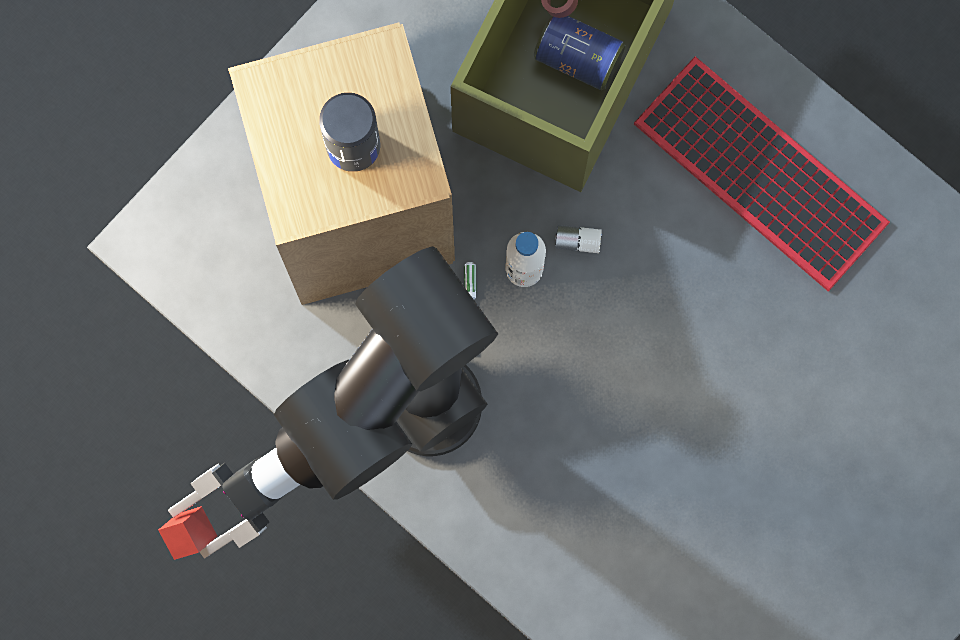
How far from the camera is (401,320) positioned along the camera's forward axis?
90.08 inches

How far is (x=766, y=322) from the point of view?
2.961 m

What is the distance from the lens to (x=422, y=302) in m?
2.284

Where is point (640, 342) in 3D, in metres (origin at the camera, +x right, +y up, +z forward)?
(0.221, -0.031, 2.956)

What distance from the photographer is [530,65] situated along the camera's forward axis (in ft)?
9.923

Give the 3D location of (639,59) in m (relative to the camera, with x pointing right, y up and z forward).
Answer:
(0.215, 0.350, 2.887)

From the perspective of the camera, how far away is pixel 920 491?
2.920m

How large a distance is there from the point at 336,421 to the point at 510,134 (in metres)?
0.661

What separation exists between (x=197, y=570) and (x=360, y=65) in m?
1.414

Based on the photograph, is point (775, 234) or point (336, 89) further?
point (775, 234)

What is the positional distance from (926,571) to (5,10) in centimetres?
203.3

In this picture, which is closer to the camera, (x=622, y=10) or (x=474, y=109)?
(x=474, y=109)

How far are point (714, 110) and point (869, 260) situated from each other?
30.0 cm

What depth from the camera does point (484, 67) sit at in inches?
115.28

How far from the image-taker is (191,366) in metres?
3.838

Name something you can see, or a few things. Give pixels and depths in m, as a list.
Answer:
- battery (578, 239): 2.949 m
- cube (188, 533): 2.556 m

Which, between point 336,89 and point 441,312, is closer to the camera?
point 441,312

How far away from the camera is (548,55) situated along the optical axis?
296.8cm
